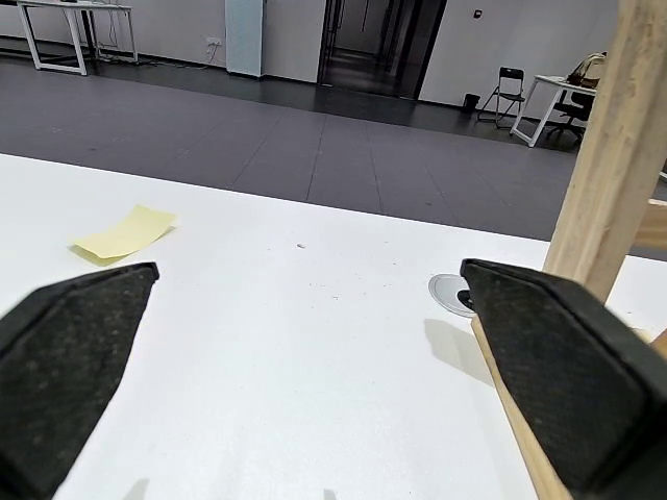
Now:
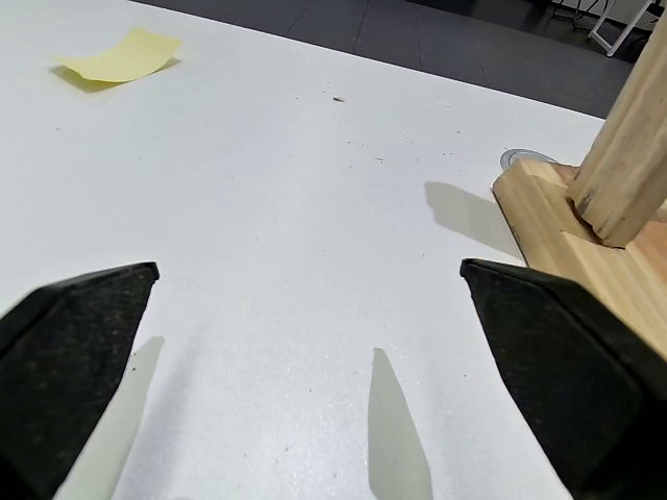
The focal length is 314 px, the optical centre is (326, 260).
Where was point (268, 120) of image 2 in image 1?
[247, 273]
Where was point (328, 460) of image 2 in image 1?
out of view
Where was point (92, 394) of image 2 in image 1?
on the gripper
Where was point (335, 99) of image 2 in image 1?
[298, 246]
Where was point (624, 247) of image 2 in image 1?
hidden
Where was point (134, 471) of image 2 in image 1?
out of view
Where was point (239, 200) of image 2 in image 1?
[226, 351]
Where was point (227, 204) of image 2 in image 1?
[217, 356]
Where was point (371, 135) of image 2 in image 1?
[328, 276]
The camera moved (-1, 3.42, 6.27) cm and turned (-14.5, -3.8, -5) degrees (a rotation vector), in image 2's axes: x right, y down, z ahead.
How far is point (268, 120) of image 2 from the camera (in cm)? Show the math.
Match in image 1: (247, 273)
Lens distortion: small
Corrected for the turn = (247, 273) rotated by (14.5, 3.8, 5) degrees = (270, 187)
Shift in y = 187 − 120 = 67 px
Pixels from centre = 187 − 260 = -73 px
Depth = (focal length × move down − pixels from centre × move ahead) ÷ shift = (314 × 3.42 − (-73) × 6.27) ÷ 67 = (1073.88 − (-457.71)) ÷ 67 = 1531.59 ÷ 67 = 22.9 cm
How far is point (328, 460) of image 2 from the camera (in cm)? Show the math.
Match in image 1: out of view, so can't triangulate
Depth by eye ≈ 10.5 cm
